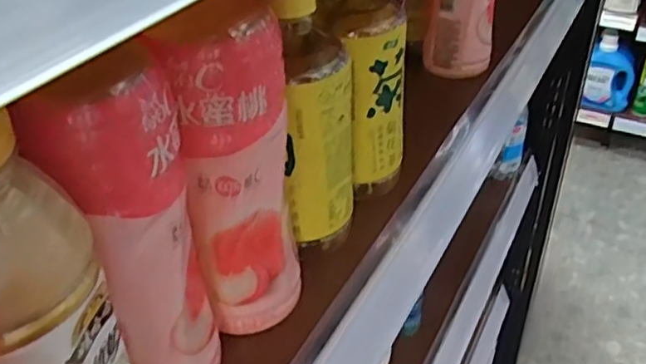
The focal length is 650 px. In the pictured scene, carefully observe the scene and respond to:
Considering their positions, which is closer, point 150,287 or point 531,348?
point 150,287

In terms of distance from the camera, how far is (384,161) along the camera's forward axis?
0.446 meters

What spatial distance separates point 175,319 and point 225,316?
5.9 centimetres

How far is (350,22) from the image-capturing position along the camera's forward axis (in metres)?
0.393

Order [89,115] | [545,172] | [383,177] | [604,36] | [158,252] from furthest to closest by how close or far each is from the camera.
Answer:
[604,36] → [545,172] → [383,177] → [158,252] → [89,115]

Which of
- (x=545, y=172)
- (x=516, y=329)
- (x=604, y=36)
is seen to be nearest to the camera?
(x=545, y=172)

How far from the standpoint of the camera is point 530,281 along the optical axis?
1.342 m

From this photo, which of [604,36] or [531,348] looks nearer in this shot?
[531,348]

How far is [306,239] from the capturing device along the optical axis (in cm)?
40.3

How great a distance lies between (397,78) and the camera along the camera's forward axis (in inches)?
16.33

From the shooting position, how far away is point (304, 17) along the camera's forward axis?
342mm

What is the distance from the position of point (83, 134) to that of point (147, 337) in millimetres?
106

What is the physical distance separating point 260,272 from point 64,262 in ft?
0.467

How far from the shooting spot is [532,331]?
65.05 inches

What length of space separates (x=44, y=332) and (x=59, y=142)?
2.65 inches

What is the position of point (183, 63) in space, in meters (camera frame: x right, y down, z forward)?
(-0.059, -0.050, 0.272)

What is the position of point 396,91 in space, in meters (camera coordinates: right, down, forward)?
(0.048, -0.060, 0.420)

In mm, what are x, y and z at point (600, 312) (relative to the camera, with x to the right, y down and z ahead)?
(736, 343, 1709)

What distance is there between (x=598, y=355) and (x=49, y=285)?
164.2cm

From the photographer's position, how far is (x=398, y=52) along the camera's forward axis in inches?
15.85

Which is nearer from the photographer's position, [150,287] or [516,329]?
[150,287]

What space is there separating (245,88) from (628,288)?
1744 millimetres

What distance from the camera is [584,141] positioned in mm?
2207
